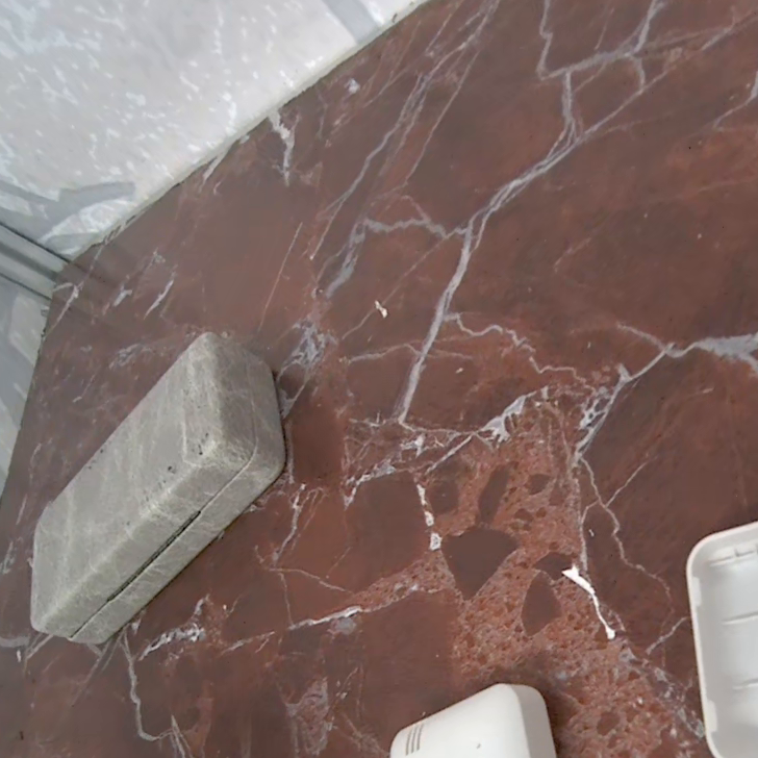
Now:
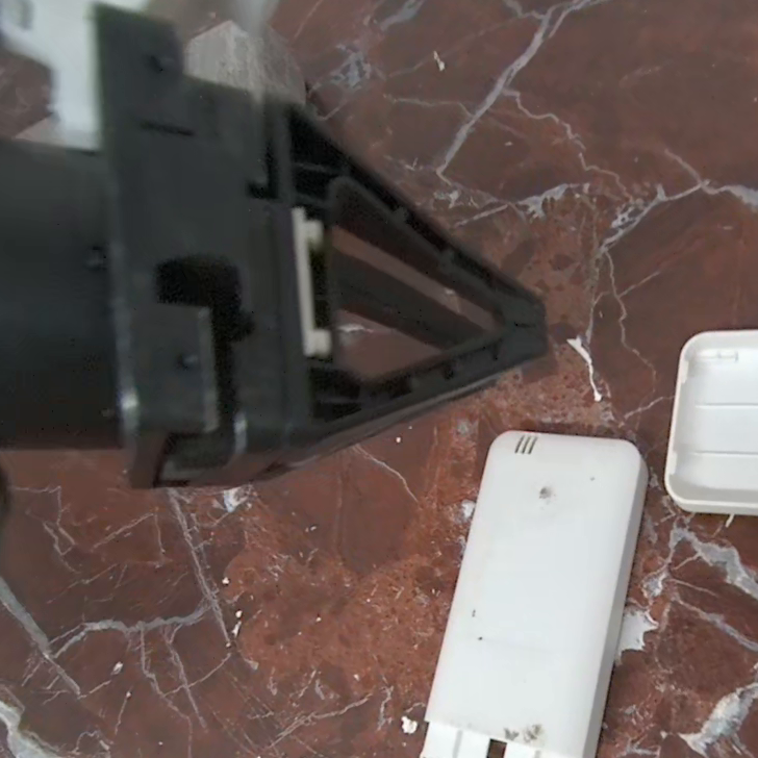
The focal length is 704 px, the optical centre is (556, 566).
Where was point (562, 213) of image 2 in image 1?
[527, 428]
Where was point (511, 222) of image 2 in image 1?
[478, 452]
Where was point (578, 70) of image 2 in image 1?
[510, 270]
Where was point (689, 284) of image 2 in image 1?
[682, 469]
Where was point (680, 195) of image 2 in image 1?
[645, 369]
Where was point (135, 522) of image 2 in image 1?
out of view
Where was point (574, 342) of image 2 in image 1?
[570, 572]
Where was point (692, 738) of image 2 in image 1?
out of view
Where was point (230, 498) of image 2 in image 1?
out of view
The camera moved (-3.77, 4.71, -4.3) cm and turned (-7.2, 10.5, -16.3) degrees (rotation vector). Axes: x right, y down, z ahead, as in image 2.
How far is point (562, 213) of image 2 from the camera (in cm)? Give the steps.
In image 1: (527, 428)
Lens distortion: small, but non-square pixels can throw off triangulation
Depth ≈ 27.1 cm
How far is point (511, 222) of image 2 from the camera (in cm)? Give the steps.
In image 1: (478, 452)
Lens distortion: small, but non-square pixels can throw off triangulation
Depth ≈ 27.8 cm
